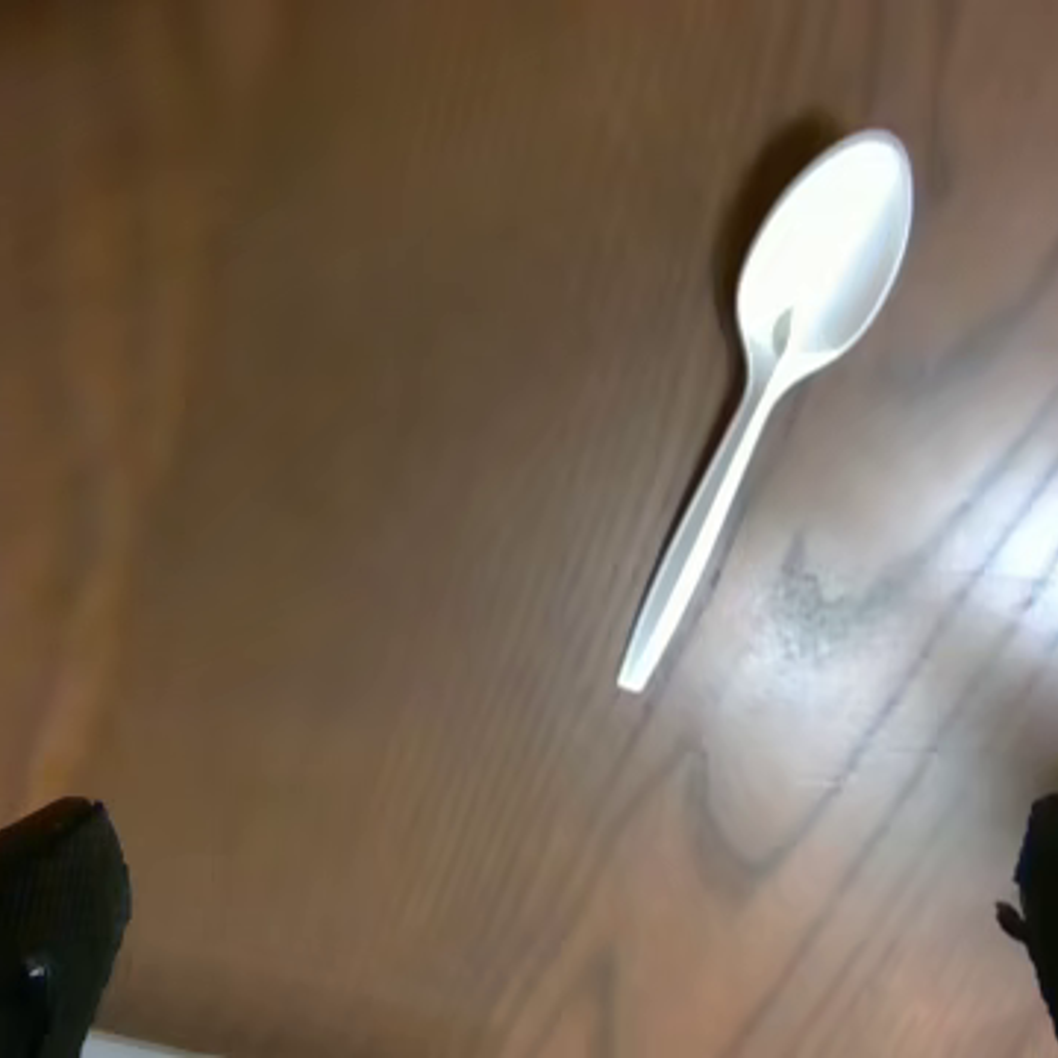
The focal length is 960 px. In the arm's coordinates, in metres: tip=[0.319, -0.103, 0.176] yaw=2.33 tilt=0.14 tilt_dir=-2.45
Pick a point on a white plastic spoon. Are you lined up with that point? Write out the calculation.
White plastic spoon: pixel (833, 236)
Going straight down, the gripper lands at: (550, 461)
Gap right in the picture ≈ 0.071 m
Gap up in the picture ≈ 0.061 m
Picture right, in the arm's axes = (cos(yaw), sin(yaw)) = (cos(2.33), sin(2.33)) = (-0.688, 0.725)
Picture up, in the arm's axes = (-sin(yaw), cos(yaw)) = (-0.725, -0.688)
Move = gap right × picture right + gap up × picture up = 0.071 × (-0.688, 0.725) + 0.061 × (-0.725, -0.688) = (-0.093, 0.010) m
New position = tip + move = (0.319, -0.103) + (-0.093, 0.010) = (0.226, -0.093) m
Distance to move = √((-0.093)² + 0.010²) = 0.094 m
Lined up (within 0.02 m)? 0.094 ≥ 0.02, so no
